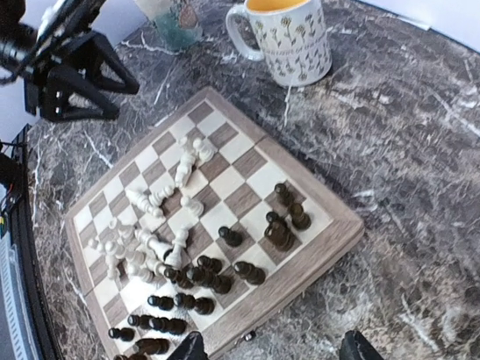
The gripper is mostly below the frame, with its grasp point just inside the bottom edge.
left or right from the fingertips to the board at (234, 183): Left
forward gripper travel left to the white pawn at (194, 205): 19 cm
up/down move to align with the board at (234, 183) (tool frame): Down: 4 cm
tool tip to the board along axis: 22 cm
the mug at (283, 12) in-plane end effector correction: Right: 1 cm, up: 14 cm
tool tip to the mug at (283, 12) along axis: 27 cm
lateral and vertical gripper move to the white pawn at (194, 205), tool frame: Left: 8 cm, down: 5 cm
